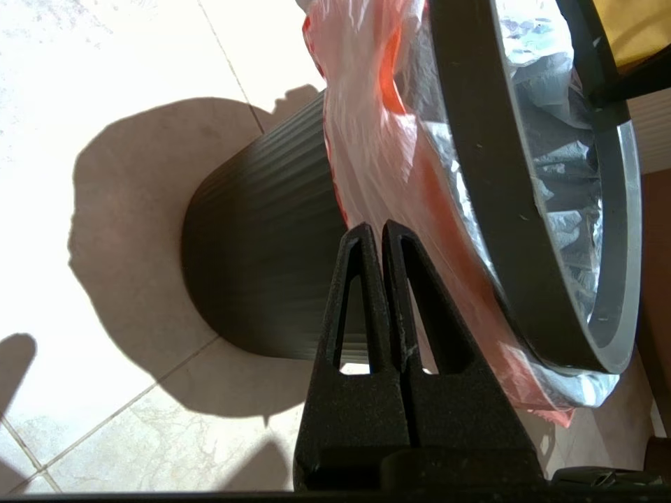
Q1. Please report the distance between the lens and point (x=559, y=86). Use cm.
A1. 31.1 cm

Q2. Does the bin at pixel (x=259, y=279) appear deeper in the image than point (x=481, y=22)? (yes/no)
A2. Yes

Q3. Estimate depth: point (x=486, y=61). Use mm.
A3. 129 mm

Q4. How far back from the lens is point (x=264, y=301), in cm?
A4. 31.1 cm

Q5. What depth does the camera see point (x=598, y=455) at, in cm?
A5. 91.1 cm

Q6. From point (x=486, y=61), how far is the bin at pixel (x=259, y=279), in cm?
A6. 21.2 cm

